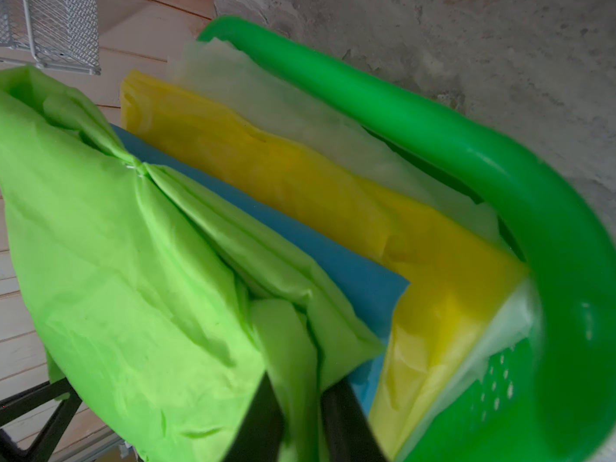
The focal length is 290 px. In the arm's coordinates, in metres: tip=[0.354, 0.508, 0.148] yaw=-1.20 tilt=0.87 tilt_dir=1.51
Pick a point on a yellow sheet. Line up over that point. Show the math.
Yellow sheet: at (191, 127)
Where the gripper would land: (465, 274)
Gap right in the picture ≈ -0.095 m
Gap up in the picture ≈ 0.080 m
Picture right, in the arm's axes = (cos(yaw), sin(yaw)) = (cos(-1.20), sin(-1.20)) = (0.362, -0.932)
Picture up, in the arm's axes = (-sin(yaw), cos(yaw)) = (0.932, 0.362)
Move = gap right * picture right + gap up * picture up = -0.095 * (0.362, -0.932) + 0.080 * (0.932, 0.362) = (0.040, 0.118) m
New position = tip + move = (0.354, 0.508) + (0.040, 0.118) = (0.394, 0.626) m
Length of the move = sqrt(0.040^2 + 0.118^2) = 0.125 m
Lined up to begin with (within 0.02 m)? 0.125 >= 0.02, so no
